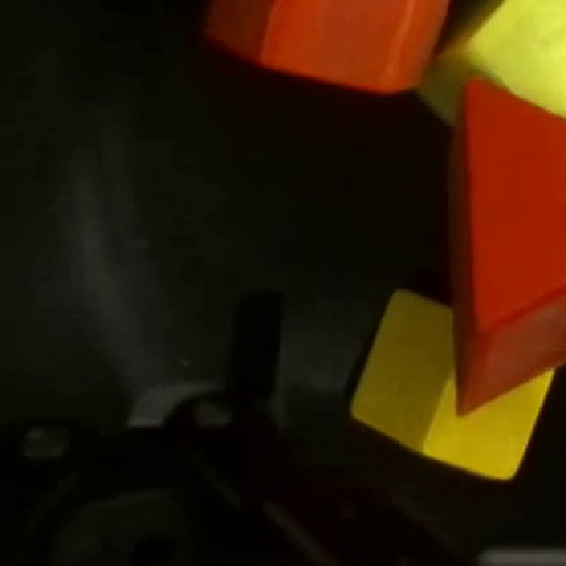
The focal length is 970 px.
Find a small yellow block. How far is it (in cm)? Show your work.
Pixel: (406, 390)
Edges: (368, 355), (535, 419)
Size in the image = √((535 − 368)² + (419 − 355)²) = 179 px
Actual size ≈ 3.4 cm
Depth = focal length × actual size / size in the image = 970 × 3.4 / 179 = 18.4 cm
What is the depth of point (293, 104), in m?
0.18
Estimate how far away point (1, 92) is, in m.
0.16
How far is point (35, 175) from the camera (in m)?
0.17
